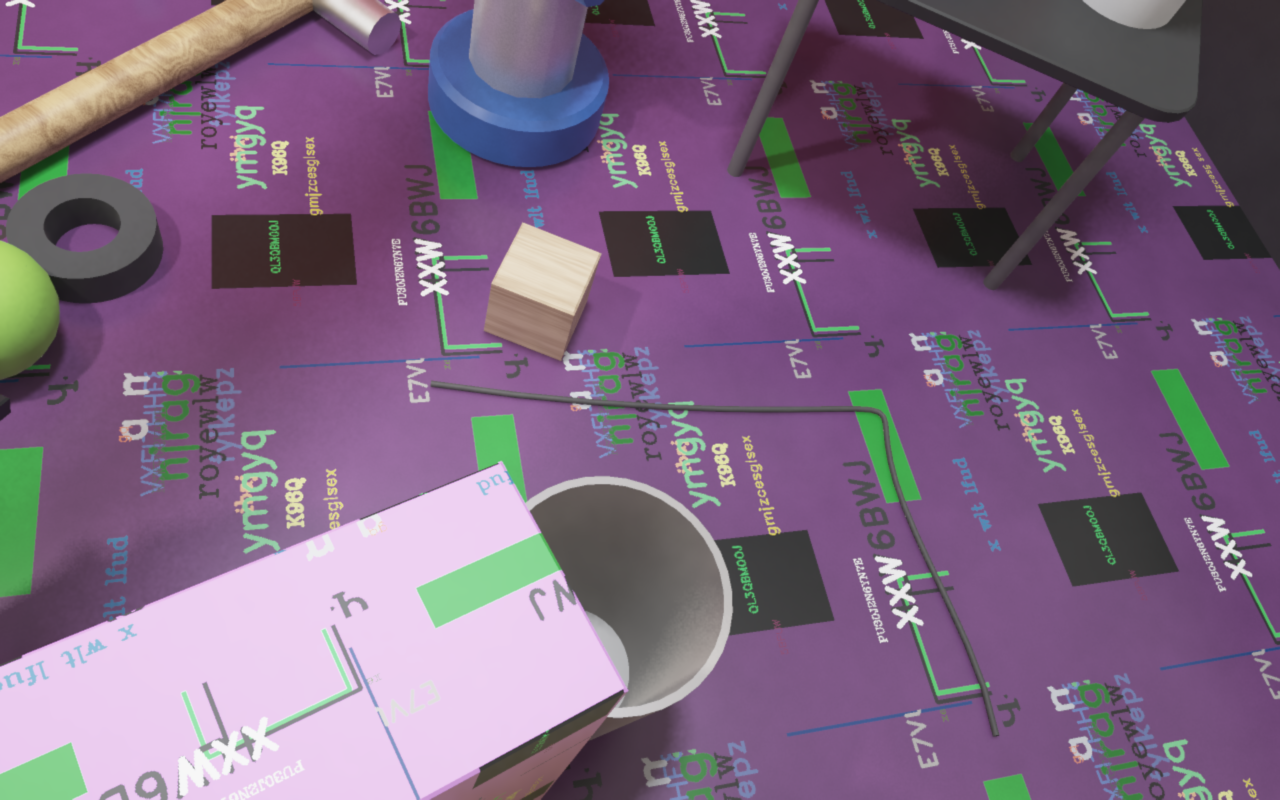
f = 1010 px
**Estimate how far the block at (540, 291) lies from the point at (666, 505) in the physical scene.
1. 15.1 cm
2. 30.9 cm
3. 7.4 cm**
1.

**Tell me: the block at (540, 291) or the point at (595, 40), which is nearer the camera?
1. the point at (595, 40)
2. the block at (540, 291)**
2.

**How far from the camera would you say the point at (95, 287) is?
1. 12.4 cm
2. 87.8 cm
3. 23.8 cm
4. 45.8 cm**
4.

**depth of the point at (327, 2) relative to the point at (666, 505), how much more
1. 52.3 cm
2. 20.5 cm
3. 32.8 cm**
2.

**What's the camera-distance offset of the point at (585, 145) beyond the point at (977, 762)?
1. 13.0 cm
2. 6.3 cm
3. 9.0 cm**
1.

**Estimate how far from the lens the point at (11, 282) is.
1. 235.8 cm
2. 131.2 cm
3. 73.0 cm
4. 40.6 cm**
4.

